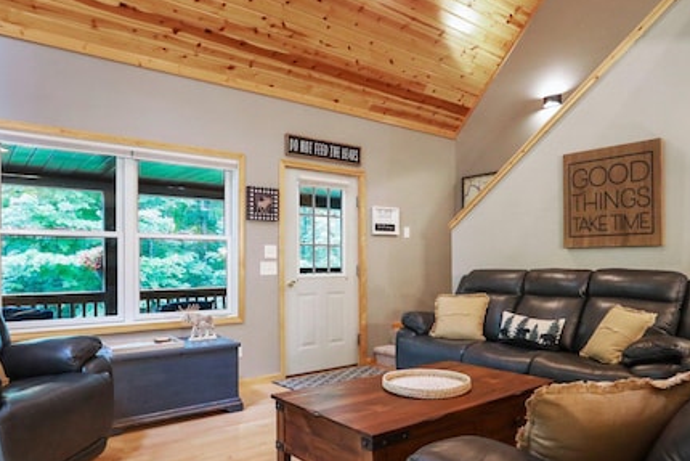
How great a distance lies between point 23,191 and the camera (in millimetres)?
3789

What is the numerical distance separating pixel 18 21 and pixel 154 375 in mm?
2554

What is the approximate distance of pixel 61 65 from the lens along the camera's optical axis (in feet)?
12.3

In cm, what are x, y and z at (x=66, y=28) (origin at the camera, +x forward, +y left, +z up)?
(369, 194, 141)

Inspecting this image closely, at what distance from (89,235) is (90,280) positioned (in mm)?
364

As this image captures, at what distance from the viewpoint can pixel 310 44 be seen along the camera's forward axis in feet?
14.7

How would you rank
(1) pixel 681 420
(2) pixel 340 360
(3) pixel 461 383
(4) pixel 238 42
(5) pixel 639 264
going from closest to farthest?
(1) pixel 681 420 < (3) pixel 461 383 < (5) pixel 639 264 < (4) pixel 238 42 < (2) pixel 340 360

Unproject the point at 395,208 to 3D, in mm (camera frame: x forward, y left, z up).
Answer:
(5506, -585, 247)

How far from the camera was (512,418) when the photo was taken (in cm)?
226

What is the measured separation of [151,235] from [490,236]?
9.81ft

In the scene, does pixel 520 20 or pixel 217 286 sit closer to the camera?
pixel 217 286

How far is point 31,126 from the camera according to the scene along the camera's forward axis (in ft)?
11.8

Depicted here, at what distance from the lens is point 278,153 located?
4.70 meters

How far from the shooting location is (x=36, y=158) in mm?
3865

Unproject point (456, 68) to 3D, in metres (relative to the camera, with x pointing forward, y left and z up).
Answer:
(5.43, -1.25, 1.79)

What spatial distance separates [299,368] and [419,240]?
80.9 inches

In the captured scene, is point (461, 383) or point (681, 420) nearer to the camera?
point (681, 420)

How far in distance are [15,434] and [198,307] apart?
2.19 meters

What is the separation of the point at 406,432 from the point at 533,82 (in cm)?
460

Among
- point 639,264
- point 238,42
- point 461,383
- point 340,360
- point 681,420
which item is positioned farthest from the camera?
point 340,360

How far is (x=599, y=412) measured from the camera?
42.2 inches

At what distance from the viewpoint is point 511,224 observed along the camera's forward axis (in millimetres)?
4371
